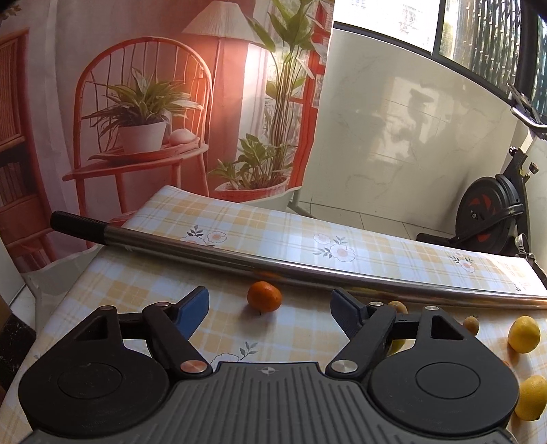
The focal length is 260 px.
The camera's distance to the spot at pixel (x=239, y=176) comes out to 92.5 cm.
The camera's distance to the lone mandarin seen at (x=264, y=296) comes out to 25.7 cm.
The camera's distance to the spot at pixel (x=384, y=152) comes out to 120.9 cm.
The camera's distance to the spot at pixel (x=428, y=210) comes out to 134.7 cm.
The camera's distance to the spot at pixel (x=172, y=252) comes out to 29.8 cm.
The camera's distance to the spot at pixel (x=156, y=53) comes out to 50.2 cm.
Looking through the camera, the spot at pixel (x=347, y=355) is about 6.5 cm away.
